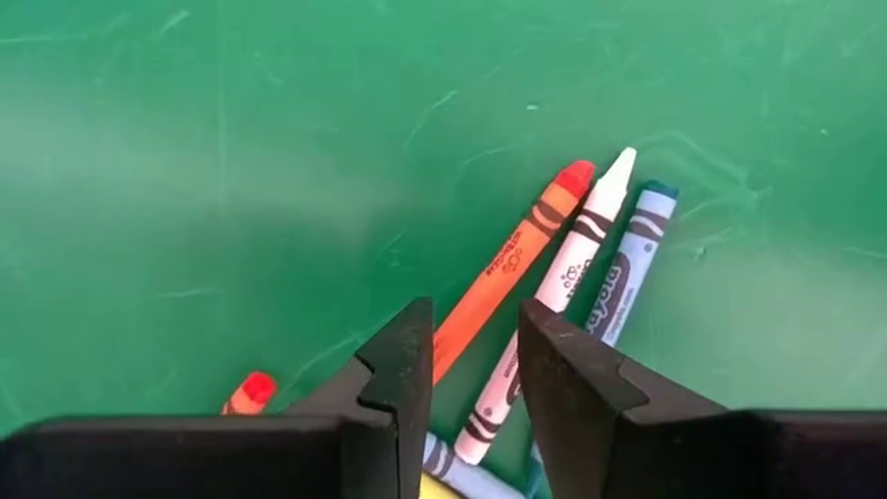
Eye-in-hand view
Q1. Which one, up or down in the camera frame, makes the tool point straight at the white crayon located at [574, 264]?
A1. up

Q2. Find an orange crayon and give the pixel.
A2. [521, 243]

